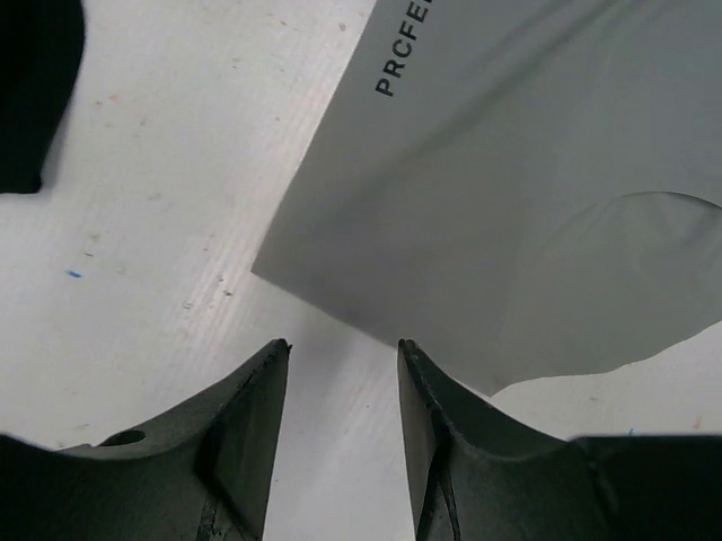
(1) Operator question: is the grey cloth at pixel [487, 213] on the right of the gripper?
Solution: yes
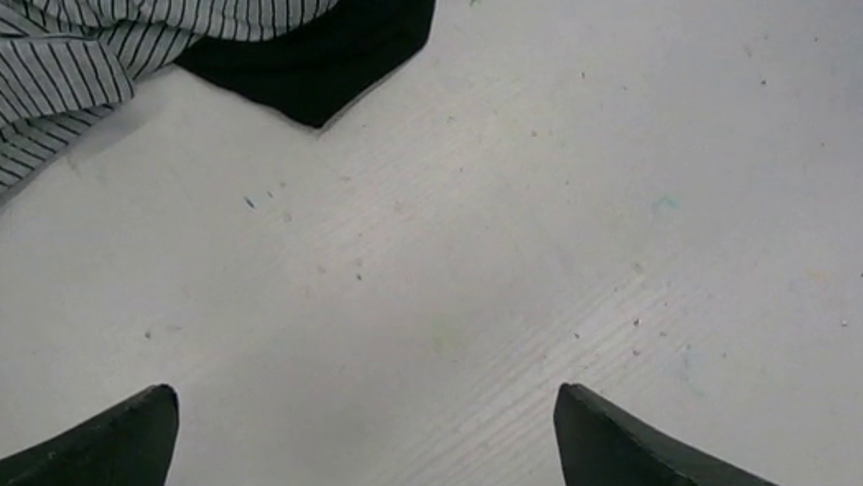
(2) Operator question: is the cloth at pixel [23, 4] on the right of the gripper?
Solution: no
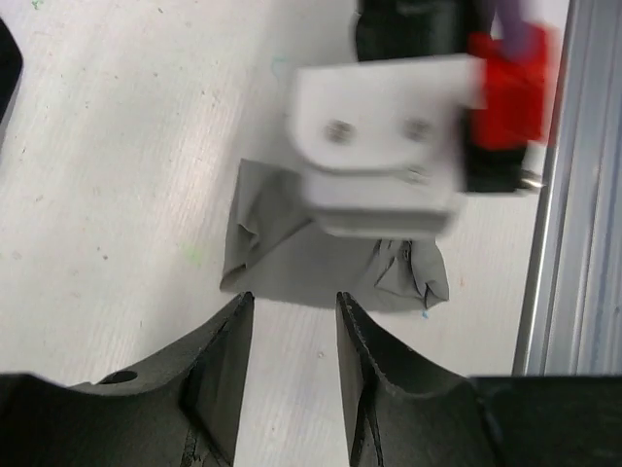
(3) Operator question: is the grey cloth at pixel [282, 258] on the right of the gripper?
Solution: no
